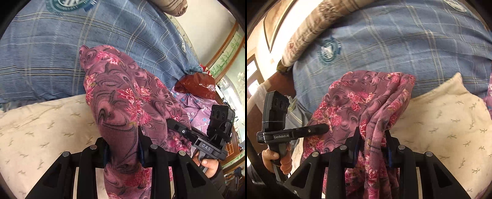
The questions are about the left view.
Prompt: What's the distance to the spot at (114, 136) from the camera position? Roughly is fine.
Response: About 8 cm.

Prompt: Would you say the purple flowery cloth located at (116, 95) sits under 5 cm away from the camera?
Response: no

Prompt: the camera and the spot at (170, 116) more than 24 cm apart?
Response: no

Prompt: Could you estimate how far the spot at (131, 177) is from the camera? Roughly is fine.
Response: About 8 cm.

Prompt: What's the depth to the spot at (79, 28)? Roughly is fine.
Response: 12 cm from the camera.

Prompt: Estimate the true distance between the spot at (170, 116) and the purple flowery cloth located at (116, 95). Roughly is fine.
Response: That's roughly 14 cm.

